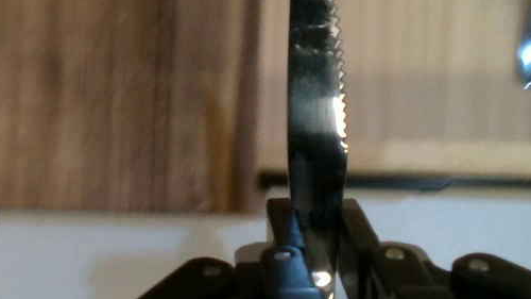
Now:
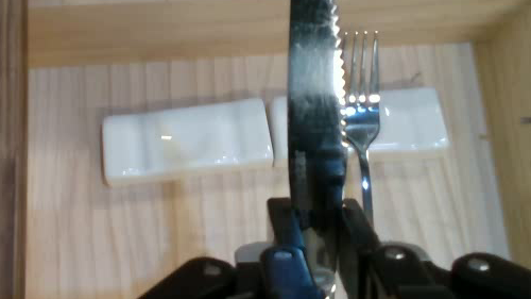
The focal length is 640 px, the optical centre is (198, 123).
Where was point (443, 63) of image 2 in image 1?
out of view
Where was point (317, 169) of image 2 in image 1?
moved
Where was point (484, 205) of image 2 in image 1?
out of view
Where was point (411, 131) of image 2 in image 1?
out of view
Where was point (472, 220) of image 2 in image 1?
out of view
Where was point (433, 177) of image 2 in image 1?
out of view
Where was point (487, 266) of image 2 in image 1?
on the gripper
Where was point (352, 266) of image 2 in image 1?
on the gripper
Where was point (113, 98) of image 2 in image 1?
out of view
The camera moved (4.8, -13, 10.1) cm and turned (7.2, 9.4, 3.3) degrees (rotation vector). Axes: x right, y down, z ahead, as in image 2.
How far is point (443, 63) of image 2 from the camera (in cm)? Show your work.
In image 1: out of view, so can't triangulate
Depth by eye: about 42.8 cm
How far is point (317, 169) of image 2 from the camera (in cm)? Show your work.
In image 1: it moved, so can't triangulate
Depth by eye: about 16.7 cm
